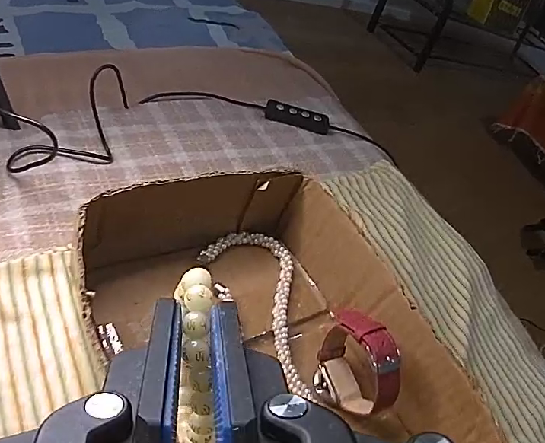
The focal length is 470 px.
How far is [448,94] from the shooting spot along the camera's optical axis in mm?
1731

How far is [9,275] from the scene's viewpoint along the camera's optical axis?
258 mm

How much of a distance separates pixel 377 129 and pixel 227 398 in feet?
4.285

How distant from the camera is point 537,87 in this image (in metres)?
1.428

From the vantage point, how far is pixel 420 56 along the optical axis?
1749mm

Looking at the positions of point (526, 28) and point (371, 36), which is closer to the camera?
point (371, 36)

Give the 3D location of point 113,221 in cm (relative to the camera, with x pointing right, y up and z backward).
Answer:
(-9.3, -0.1, -26.5)

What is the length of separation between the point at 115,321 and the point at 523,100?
1.660 metres

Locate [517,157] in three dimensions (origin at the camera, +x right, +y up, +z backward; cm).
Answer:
(92.2, 22.0, -156.5)

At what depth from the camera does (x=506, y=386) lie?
0.346 meters

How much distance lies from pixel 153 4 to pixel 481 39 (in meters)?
2.413

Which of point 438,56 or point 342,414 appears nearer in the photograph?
point 342,414

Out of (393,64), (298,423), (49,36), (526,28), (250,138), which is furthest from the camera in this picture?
(526,28)

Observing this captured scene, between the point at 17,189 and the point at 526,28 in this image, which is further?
the point at 526,28

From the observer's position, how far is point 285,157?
45.1 centimetres

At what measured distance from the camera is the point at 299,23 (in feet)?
5.642

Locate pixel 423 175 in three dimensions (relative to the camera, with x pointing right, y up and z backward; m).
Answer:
(0.416, 0.120, -1.235)

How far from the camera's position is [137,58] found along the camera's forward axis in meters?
0.488

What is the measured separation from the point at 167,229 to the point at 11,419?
153 millimetres

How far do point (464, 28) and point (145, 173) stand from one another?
8.107ft

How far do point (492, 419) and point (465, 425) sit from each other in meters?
0.020

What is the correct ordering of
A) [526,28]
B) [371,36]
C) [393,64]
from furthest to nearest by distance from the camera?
[526,28], [371,36], [393,64]

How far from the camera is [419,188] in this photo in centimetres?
118.3
